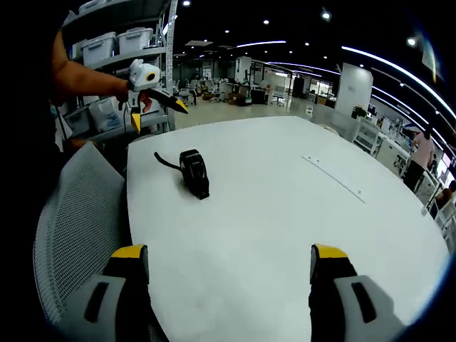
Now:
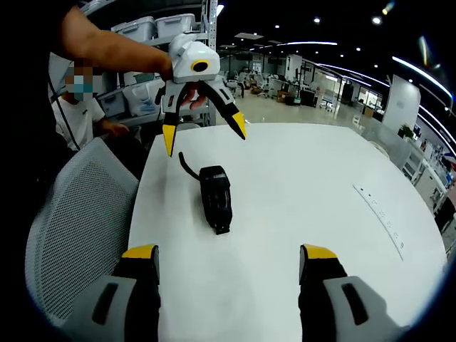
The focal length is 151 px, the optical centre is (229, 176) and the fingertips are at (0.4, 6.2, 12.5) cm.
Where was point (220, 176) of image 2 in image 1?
[196, 154]
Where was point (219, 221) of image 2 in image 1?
[200, 188]
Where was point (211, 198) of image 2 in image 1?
[193, 171]
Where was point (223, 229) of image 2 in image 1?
[205, 194]
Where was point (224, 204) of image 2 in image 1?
[202, 173]
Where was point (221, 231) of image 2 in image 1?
[203, 195]
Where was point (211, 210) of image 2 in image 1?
[193, 181]
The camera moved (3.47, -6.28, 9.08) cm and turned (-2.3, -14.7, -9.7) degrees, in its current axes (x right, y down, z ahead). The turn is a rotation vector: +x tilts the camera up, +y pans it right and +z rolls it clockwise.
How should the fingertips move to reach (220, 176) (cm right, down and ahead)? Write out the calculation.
Match in image 1: (196, 154)
Lens distortion: small
Corrected for the turn = (196, 154) rotated by (2.3, 14.7, 9.7) degrees = (240, 146)
Shift in y = 146 - 176 = -30 px
Pixels from centre = 146 - 176 = -30 px
Depth = (focal length × move down - pixels from centre × move ahead) / shift = (151 × (-6.28) - (-30) × 9.08) / (-30) = (-948.28 - (-272.4)) / (-30) = -675.88 / (-30) = 22.5 cm
Right of the camera = (x - centre x) × depth / focal length = (220 - 229) × 22.5 / 151 = -1.3 cm
Down from the camera = (y - centre y) × depth / focal length = (176 - 176) × 22.5 / 151 = 0.0 cm
Offset = (right, down, depth) - fingertips = (-1.3, 0.0, 22.5) - (0.4, 6.2, 12.5) = (-1.7, -6.2, 10.0) cm
Between the fingers? no
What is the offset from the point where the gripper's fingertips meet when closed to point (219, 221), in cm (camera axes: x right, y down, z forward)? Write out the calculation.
Match in image 1: (200, 188)
Lens distortion: small
Corrected for the turn = (200, 188) rotated by (2.3, 14.7, 9.7) degrees = (238, 180)
Shift in y = 180 - 221 = -41 px
Pixels from centre = 180 - 176 = 4 px
Depth = (focal length × move down - pixels from centre × move ahead) / shift = (151 × (-6.28) - 4 × 9.08) / (-41) = (-948.28 - 36.32) / (-41) = -984.6 / (-41) = 24.0 cm
Right of the camera ≈ -1.7 cm
Down from the camera ≈ 7.4 cm
Offset = (right, down, depth) - fingertips = (-1.7, 7.4, 24.0) - (0.4, 6.2, 12.5) = (-2.1, 1.2, 11.5) cm
Between the fingers? no
